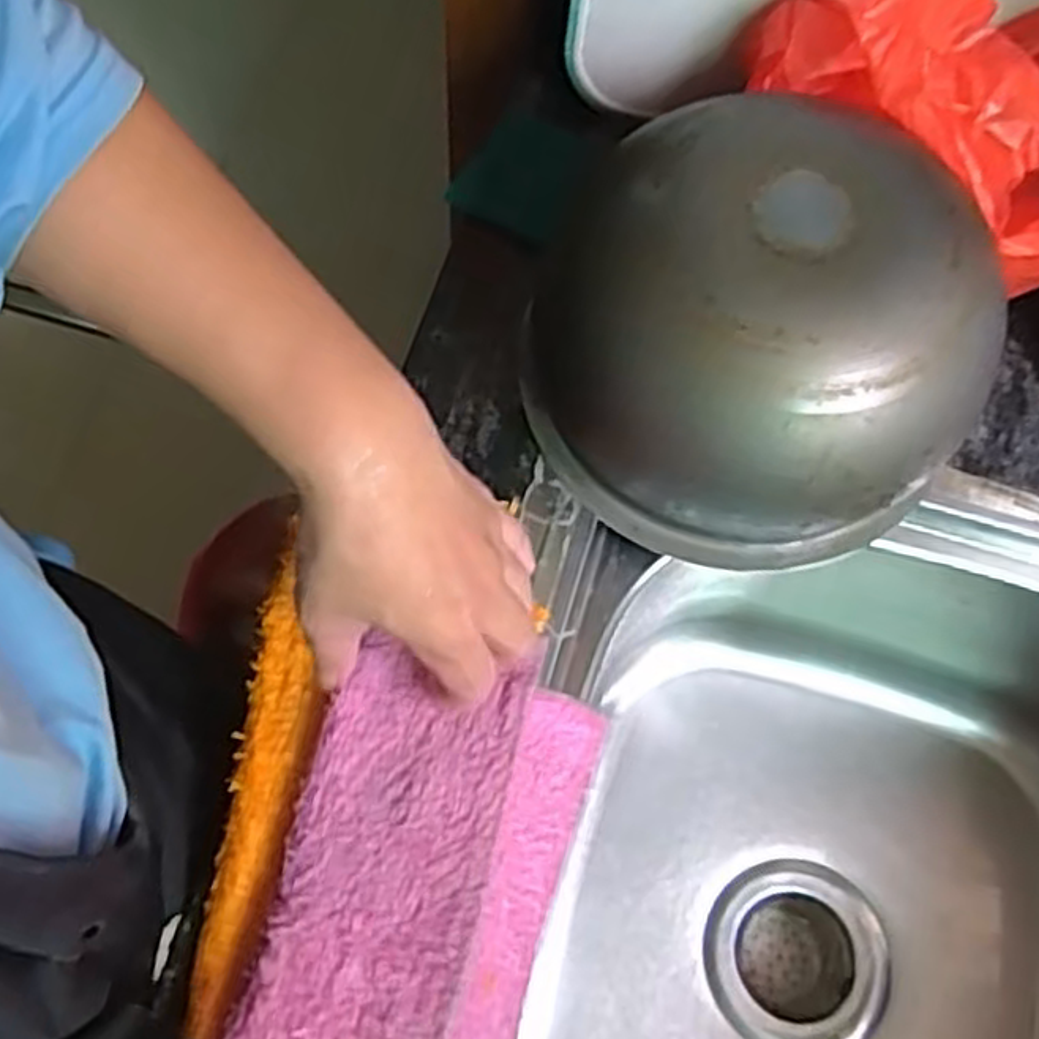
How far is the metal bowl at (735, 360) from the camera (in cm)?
49.3
